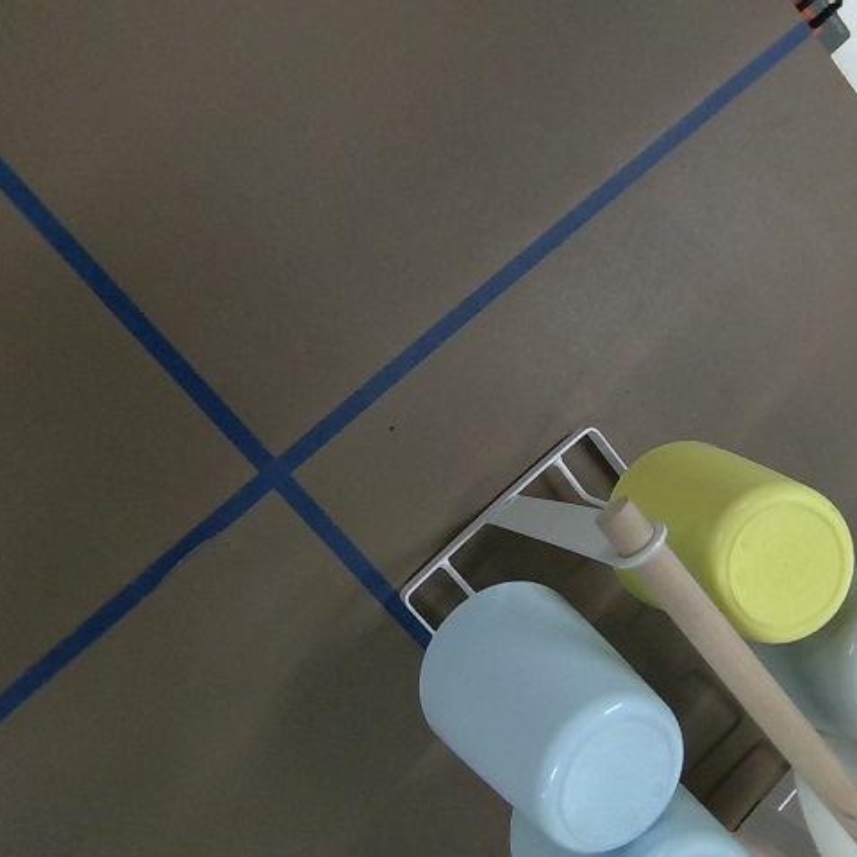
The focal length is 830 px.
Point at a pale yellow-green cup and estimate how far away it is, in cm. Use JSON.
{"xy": [763, 543], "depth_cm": 28.4}
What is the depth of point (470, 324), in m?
0.424
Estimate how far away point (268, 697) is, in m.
0.391
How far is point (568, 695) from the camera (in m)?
0.275
